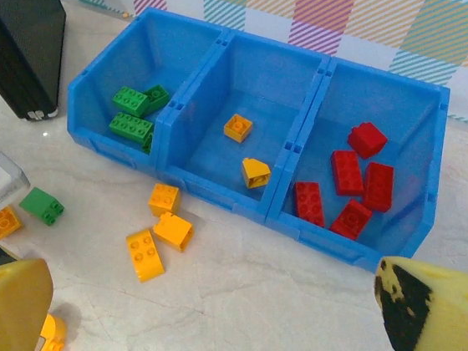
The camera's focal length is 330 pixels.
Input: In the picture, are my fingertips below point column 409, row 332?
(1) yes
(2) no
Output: 2
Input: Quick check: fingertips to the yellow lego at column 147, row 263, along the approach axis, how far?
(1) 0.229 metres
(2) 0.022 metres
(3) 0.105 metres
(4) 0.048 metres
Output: 1
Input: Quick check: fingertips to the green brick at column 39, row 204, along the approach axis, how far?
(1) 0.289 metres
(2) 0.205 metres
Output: 1
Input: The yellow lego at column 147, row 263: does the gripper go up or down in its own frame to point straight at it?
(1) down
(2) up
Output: 1
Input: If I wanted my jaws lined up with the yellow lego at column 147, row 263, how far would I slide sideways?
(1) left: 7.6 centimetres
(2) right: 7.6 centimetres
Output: 1
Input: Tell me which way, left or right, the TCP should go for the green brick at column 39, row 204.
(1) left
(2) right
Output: 1
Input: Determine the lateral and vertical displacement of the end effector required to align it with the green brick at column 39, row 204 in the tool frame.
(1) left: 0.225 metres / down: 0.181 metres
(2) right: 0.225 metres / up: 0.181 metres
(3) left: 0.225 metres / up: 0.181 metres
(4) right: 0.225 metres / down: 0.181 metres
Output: 1
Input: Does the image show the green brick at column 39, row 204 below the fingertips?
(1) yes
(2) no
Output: 2
